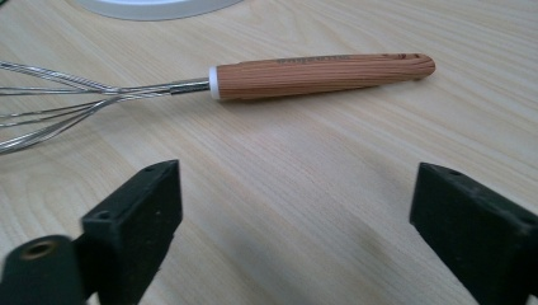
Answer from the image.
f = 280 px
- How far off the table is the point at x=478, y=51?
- 0.0 inches.
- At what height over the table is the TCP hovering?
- 0.8 inches.
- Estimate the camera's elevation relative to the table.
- 4.8 inches.
